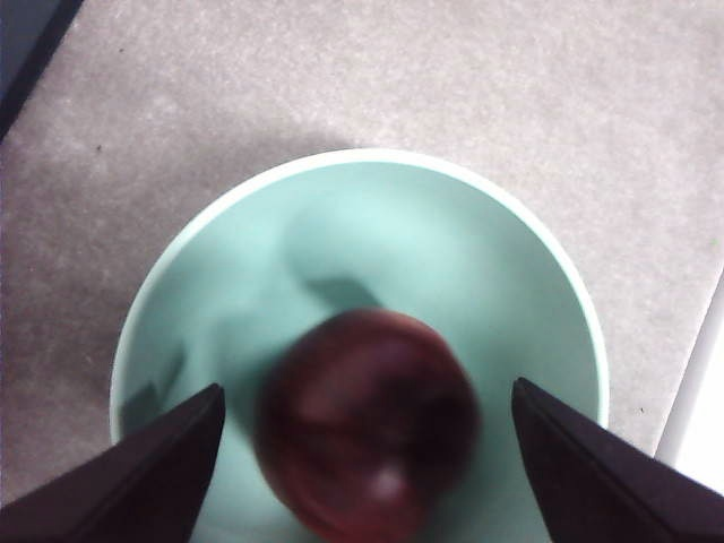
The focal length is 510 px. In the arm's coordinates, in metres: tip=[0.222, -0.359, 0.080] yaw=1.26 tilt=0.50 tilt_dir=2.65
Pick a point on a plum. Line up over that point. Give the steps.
Plum: pixel (365, 429)
Where the gripper would land: (374, 395)
Error right in the picture ≈ -0.003 m
Error up in the picture ≈ -0.007 m
Picture right, in the arm's axes = (cos(yaw), sin(yaw)) = (cos(1.26), sin(1.26)) = (0.306, 0.952)
Picture up, in the arm's axes = (-sin(yaw), cos(yaw)) = (-0.952, 0.306)
Move = error right × picture right + error up × picture up = -0.003 × (0.306, 0.952) + (-0.007) × (-0.952, 0.306) = (0.006, -0.005) m
Target = tip + move = (0.222, -0.359) + (0.006, -0.005) = (0.228, -0.364) m
Distance to move = √(0.006² + (-0.005)²) = 0.008 m
Lined up to begin with (within 0.02 m)? 0.008 < 0.02, so yes
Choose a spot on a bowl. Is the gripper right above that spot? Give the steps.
Bowl: pixel (325, 234)
Where the gripper would land: (374, 395)
Error right in the picture ≈ -0.012 m
Error up in the picture ≈ 0.047 m
Picture right, in the arm's axes = (cos(yaw), sin(yaw)) = (cos(1.26), sin(1.26)) = (0.306, 0.952)
Picture up, in the arm's axes = (-sin(yaw), cos(yaw)) = (-0.952, 0.306)
Move = error right × picture right + error up × picture up = -0.012 × (0.306, 0.952) + 0.047 × (-0.952, 0.306) = (-0.048, 0.003) m
Target = tip + move = (0.222, -0.359) + (-0.048, 0.003) = (0.174, -0.356) m
Distance to move = √((-0.048)² + 0.003²) = 0.048 m
Lined up (within 0.02 m)? 0.048 ≥ 0.02, so no
